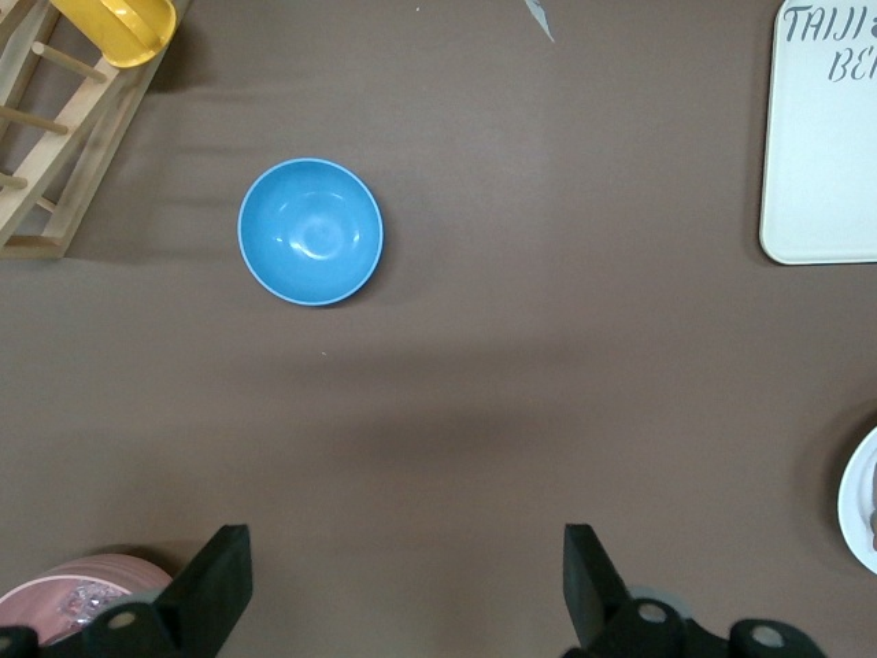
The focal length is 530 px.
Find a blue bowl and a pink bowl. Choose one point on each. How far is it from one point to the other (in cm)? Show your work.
Blue bowl: at (309, 220), depth ≈ 53.3 cm
Pink bowl: at (32, 603), depth ≈ 58.1 cm
Offset in the image plane ≈ 52.0 cm
Depth offset = 58.1 − 53.3 = 4.8 cm
Total distance = √(offset in the image plane² + depth offset²) = √(52.0² + 4.8²) = 52.2 cm
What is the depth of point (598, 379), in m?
0.574
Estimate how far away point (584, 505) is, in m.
0.598
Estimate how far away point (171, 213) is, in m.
0.540
